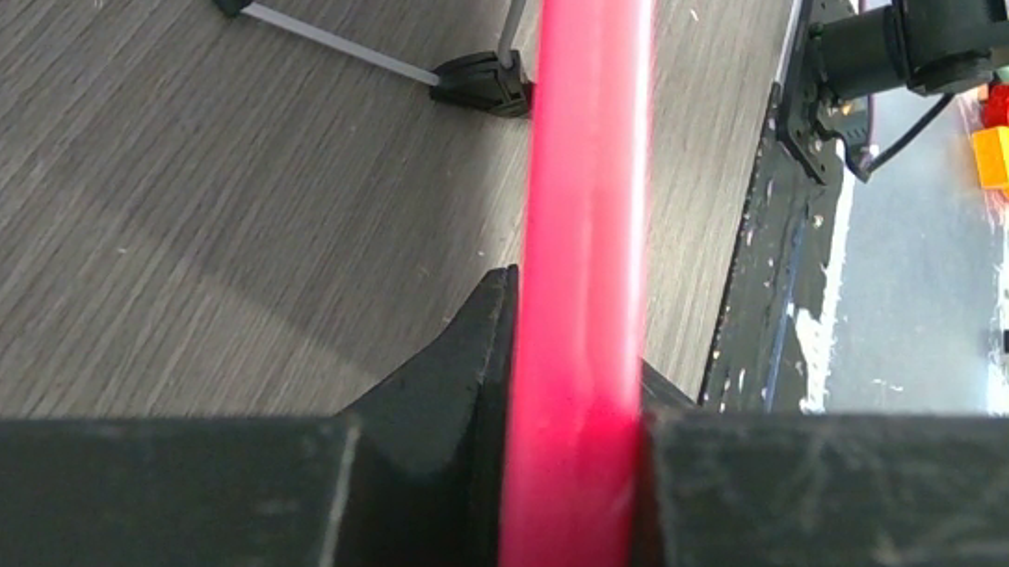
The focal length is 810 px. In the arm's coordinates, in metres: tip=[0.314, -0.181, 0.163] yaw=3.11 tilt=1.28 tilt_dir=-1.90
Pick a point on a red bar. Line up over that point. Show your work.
Red bar: pixel (604, 184)
Spot straight below the gripper: (199, 347)
Error right in the picture ≈ -0.054 m (measured parallel to the ground, though from here the point appears right of the landing spot)
Error up in the picture ≈ -0.005 m (measured parallel to the ground, though from here the point appears above the landing spot)
Picture right, in the arm's axes = (cos(yaw), sin(yaw)) = (cos(3.11), sin(3.11)) = (-1.000, 0.032)
Picture up, in the arm's axes = (-sin(yaw), cos(yaw)) = (-0.032, -1.000)
Move = error right × picture right + error up × picture up = -0.054 × (-1.000, 0.032) + (-0.005) × (-0.032, -1.000) = (0.054, 0.003) m
New position = tip + move = (0.314, -0.181) + (0.054, 0.003) = (0.368, -0.178) m
Distance to move = √(0.054² + 0.003²) = 0.054 m
Already lined up (within 0.02 m)? 0.054 ≥ 0.02, so no
